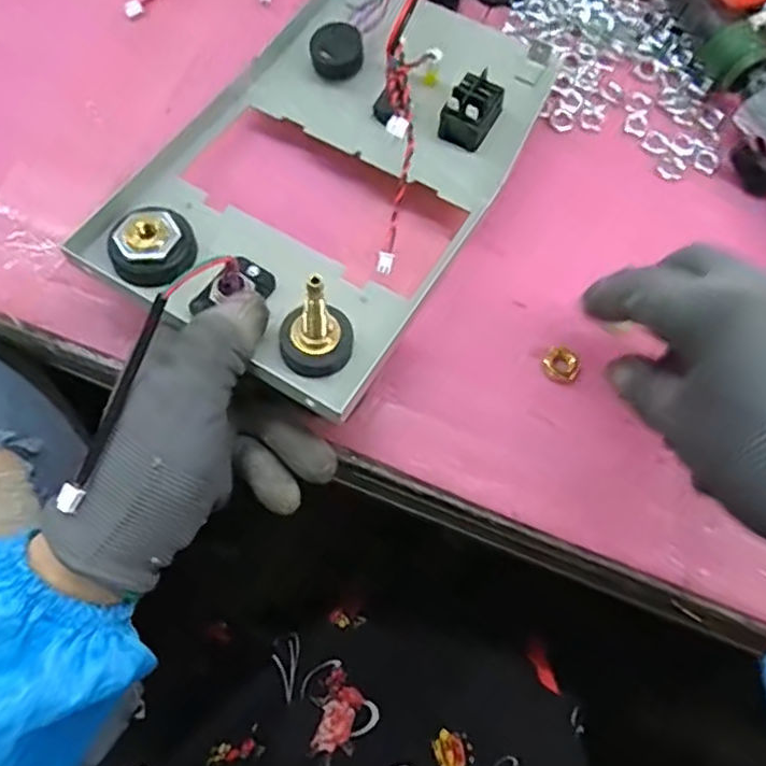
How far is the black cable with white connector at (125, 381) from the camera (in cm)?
27.3
